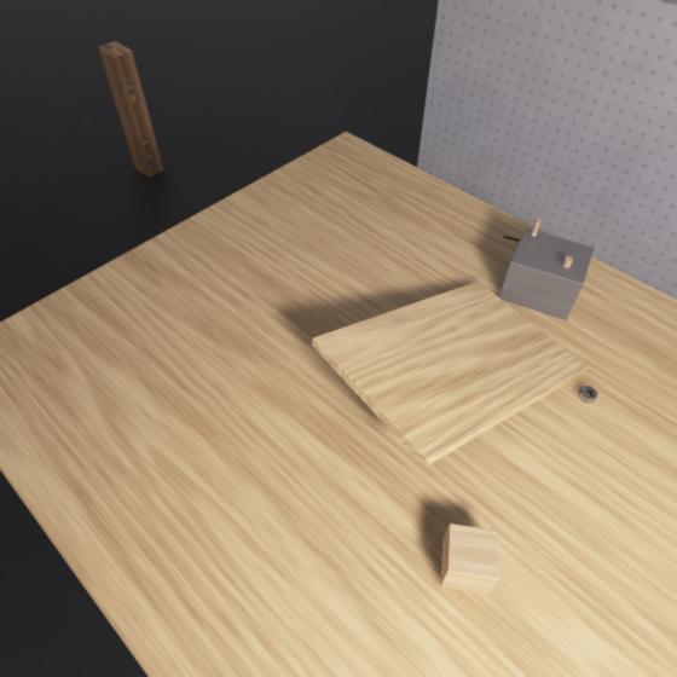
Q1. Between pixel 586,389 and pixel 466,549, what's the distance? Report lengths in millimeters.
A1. 236

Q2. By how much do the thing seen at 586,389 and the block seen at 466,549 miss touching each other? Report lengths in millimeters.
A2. 190

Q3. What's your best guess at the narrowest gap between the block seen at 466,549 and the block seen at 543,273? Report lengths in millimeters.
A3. 291

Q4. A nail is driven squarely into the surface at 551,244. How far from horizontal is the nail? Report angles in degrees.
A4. 90

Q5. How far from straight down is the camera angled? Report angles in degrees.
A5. 40

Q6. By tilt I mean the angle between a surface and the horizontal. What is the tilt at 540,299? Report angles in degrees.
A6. 90

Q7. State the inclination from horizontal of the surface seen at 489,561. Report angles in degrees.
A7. 0

